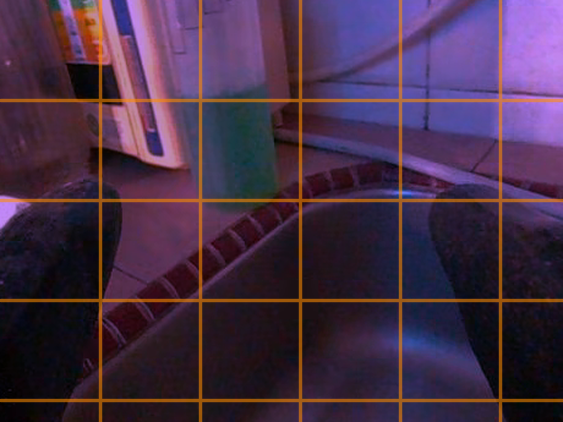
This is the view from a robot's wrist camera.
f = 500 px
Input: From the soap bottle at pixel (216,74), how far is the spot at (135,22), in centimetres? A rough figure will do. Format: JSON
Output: {"answer_cm": 7}
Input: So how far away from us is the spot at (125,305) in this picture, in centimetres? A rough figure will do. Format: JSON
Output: {"answer_cm": 26}
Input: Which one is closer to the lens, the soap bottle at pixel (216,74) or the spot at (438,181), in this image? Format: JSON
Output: {"answer": "soap bottle at pixel (216,74)"}
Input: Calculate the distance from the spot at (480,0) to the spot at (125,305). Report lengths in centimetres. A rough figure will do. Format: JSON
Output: {"answer_cm": 32}
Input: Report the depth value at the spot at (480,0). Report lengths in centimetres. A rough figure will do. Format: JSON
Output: {"answer_cm": 36}
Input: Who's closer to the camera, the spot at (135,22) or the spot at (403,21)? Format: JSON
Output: {"answer": "spot at (135,22)"}
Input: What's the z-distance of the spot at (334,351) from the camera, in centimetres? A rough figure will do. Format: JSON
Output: {"answer_cm": 39}
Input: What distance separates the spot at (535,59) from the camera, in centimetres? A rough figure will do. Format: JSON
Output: {"answer_cm": 36}
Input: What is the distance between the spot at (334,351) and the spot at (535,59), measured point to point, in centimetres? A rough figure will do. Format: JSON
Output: {"answer_cm": 26}
